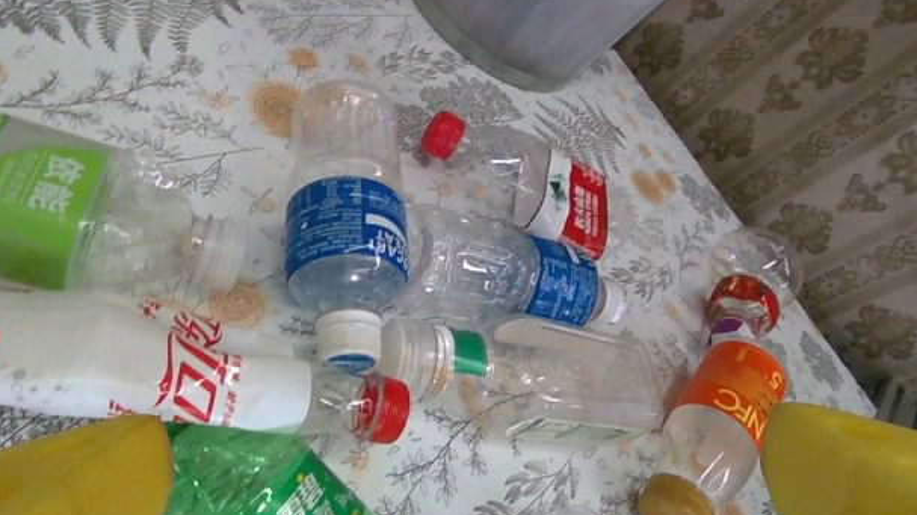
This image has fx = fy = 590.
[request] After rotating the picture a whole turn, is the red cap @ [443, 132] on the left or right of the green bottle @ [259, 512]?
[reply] right
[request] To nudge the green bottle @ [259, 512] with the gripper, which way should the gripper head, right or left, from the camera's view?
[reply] left
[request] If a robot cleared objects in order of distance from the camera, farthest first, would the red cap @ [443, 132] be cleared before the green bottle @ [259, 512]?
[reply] yes
